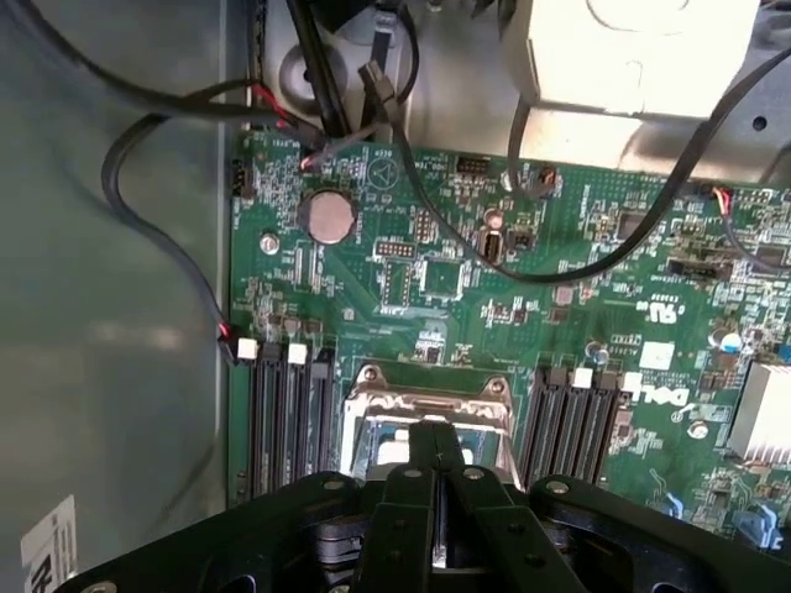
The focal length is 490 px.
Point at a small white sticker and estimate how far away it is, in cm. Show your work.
Position in the image: (658, 352)
Edges: (642, 355), (672, 356)
Size in pixels = √((672 − 642)² + (356 − 355)²) = 30 px
True size ≈ 1.3 cm
Depth = focal length × true size ÷ size in pixels = 490 × 1.3 ÷ 30 = 21.2 cm
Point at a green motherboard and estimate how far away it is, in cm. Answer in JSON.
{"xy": [680, 320], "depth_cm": 20.6}
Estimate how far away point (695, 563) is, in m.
0.077
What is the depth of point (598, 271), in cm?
18.9
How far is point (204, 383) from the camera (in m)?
0.198
